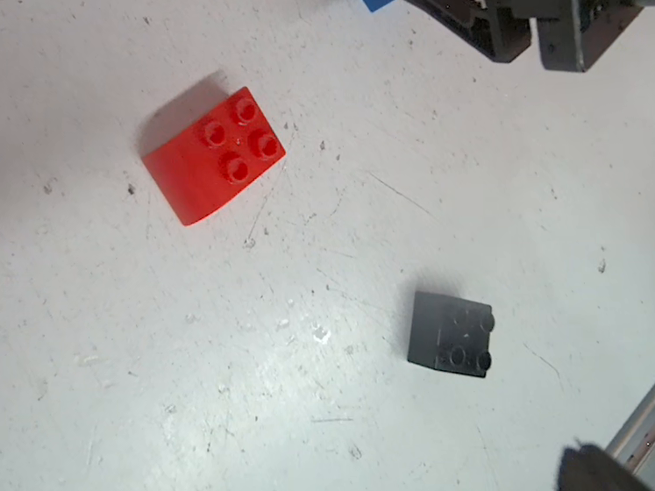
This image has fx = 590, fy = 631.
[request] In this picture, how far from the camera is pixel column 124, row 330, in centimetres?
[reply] About 22.5 cm
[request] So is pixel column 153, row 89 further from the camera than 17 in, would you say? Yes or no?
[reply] No
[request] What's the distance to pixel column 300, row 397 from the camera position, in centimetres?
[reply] About 26.6 cm
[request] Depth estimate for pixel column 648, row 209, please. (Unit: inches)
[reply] About 15.6 in
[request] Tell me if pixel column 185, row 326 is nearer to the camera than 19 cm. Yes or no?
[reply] No
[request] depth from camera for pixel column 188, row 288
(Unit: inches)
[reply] About 9.4 in
